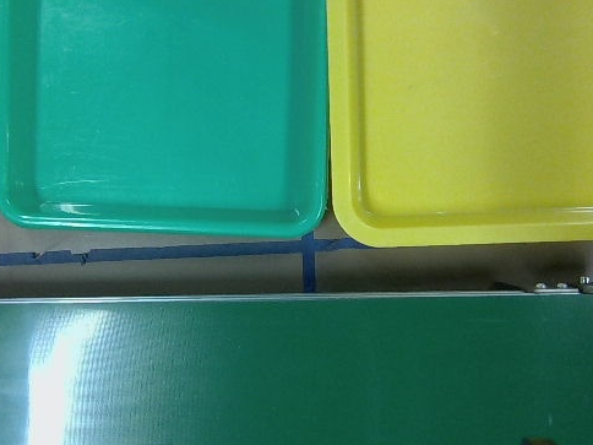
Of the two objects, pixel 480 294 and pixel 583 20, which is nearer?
pixel 480 294

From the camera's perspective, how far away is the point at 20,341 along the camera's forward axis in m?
0.387

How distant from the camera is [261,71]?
1.484 ft

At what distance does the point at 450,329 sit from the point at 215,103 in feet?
0.808

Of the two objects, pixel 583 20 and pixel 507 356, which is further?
pixel 583 20

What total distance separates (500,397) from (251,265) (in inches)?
8.18

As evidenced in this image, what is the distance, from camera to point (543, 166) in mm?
451

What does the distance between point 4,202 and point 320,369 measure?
266mm

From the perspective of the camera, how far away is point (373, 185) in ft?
1.482

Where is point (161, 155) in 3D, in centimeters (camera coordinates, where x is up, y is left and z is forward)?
(5.3, 10.7, 45.4)

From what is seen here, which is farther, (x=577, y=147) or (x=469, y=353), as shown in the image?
(x=577, y=147)

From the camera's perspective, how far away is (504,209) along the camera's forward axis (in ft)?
1.482

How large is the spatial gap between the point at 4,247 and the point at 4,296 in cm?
3.9

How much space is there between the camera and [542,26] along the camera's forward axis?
0.451 m

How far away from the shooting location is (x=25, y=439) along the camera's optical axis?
0.387 metres

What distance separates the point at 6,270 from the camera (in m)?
0.457

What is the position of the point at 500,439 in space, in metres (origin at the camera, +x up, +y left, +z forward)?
(-0.149, -0.140, 0.383)

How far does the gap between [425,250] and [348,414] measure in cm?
14.6

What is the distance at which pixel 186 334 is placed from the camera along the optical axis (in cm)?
38.6

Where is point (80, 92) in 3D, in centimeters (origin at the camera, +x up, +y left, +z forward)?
(10.2, 17.0, 45.4)

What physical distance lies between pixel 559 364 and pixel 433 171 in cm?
17.0
